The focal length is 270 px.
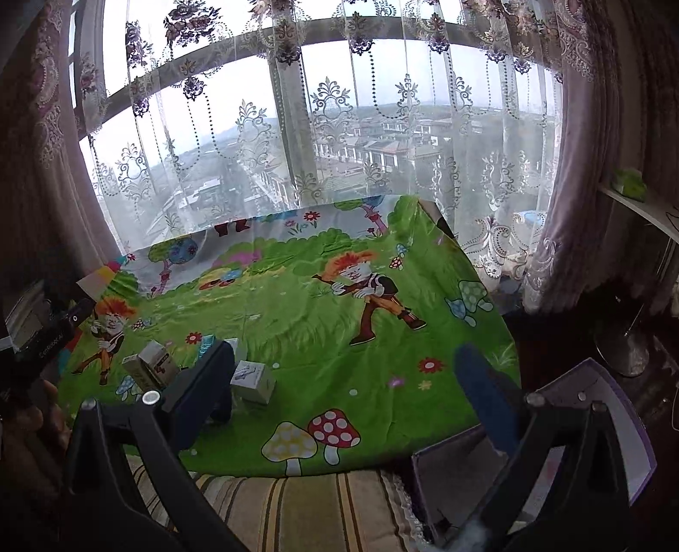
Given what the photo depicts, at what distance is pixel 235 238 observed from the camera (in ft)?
2.27

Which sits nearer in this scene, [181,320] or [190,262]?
[181,320]

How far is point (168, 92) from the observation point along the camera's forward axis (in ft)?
1.54

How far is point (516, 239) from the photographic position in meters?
0.93

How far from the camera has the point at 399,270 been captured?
510 millimetres

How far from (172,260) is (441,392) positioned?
0.74m

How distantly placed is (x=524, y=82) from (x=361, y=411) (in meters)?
1.02

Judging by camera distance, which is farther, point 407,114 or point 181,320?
point 407,114

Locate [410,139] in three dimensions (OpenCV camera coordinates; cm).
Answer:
(19.9, -38.2, 65.5)

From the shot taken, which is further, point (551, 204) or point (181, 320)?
point (551, 204)

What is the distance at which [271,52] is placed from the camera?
48.9 cm

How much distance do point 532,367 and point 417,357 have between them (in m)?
0.91

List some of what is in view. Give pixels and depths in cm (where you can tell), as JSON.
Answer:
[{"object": "striped cushion", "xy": [306, 509]}, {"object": "white box", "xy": [253, 381], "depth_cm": 29.6}, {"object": "shelf", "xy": [642, 212]}, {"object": "purple storage box", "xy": [616, 410]}]

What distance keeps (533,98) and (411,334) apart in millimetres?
896

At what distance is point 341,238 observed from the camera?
25.06 inches

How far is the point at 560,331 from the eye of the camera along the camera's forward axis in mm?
915

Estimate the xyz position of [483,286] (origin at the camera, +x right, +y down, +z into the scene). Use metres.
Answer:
(0.220, 0.018, 0.365)

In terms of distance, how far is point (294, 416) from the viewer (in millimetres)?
292
